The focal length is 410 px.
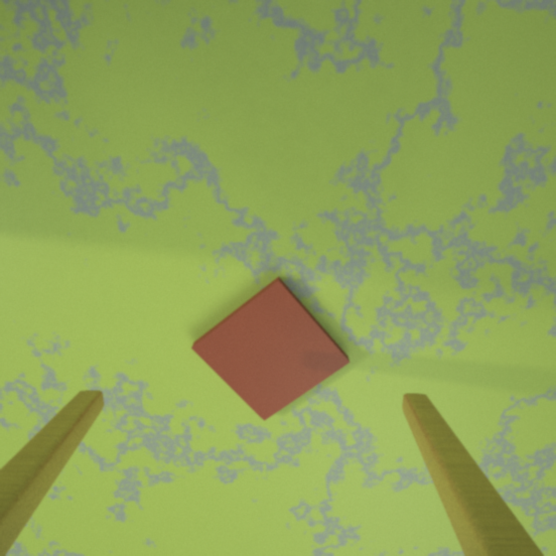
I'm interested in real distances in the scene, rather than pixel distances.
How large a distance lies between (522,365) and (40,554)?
10.42 inches

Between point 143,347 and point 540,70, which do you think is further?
point 143,347

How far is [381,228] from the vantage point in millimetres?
162

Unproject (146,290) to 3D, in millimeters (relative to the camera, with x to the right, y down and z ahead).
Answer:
(-55, 5, 172)

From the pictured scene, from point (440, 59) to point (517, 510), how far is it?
215 millimetres

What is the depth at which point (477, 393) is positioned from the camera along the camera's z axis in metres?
0.19

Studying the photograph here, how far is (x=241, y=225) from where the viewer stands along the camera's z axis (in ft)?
0.53

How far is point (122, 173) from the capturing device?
0.16m

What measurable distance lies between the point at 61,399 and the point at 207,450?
0.07 m

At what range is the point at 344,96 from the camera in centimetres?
14.7

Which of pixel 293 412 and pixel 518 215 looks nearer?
pixel 518 215

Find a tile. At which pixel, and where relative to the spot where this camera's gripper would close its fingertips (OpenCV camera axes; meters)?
[270,349], offset (0.005, -0.009, 0.042)

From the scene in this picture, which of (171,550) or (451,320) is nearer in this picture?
(451,320)

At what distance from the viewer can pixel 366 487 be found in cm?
20.6

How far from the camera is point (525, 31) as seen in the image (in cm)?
13.9

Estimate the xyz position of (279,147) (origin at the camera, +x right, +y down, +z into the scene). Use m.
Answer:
(0.001, -0.048, 0.153)

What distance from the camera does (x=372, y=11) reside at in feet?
0.45

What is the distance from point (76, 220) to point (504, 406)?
202mm
